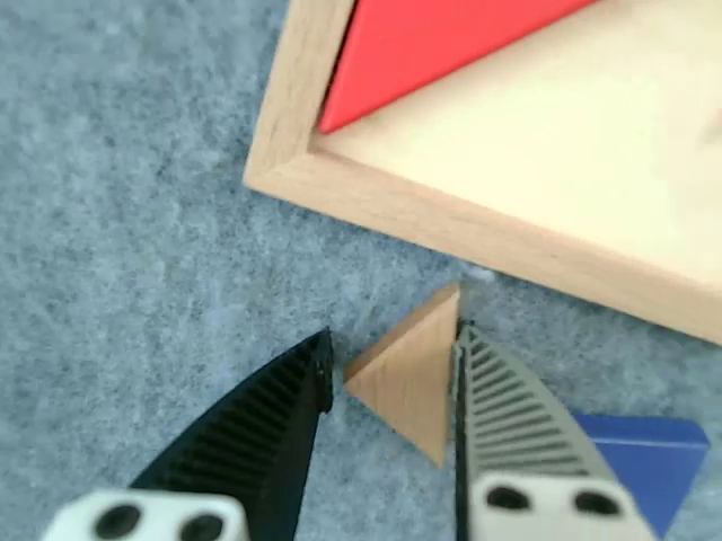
### For this image, determine the depth of the wooden triangle at [410, 378].
A. 11.6 centimetres
B. 23.7 centimetres
C. 5.7 centimetres
A. 11.6 centimetres

### How far is pixel [93, 313] from where the picture was taken?
A. 7.5 centimetres
B. 4.8 centimetres
C. 17.8 centimetres
D. 11.5 centimetres
D. 11.5 centimetres

### How far from pixel [232, 443] is the wooden triangle at [410, 378]?
A. 4.3 centimetres
B. 20.2 centimetres
C. 7.2 centimetres
D. 12.1 centimetres
A. 4.3 centimetres

### Please compute the straight-line distance between pixel [528, 193] and pixel [372, 134].
A. 3.3 centimetres
B. 12.1 centimetres
C. 7.9 centimetres
D. 5.1 centimetres
A. 3.3 centimetres

### Which is closer: pixel [508, 312], pixel [232, 443]?
A. pixel [508, 312]
B. pixel [232, 443]
B. pixel [232, 443]

### What distance separates pixel [93, 313] from pixel [291, 485]?
A. 5.9 centimetres
B. 8.7 centimetres
C. 19.1 centimetres
D. 12.9 centimetres
A. 5.9 centimetres

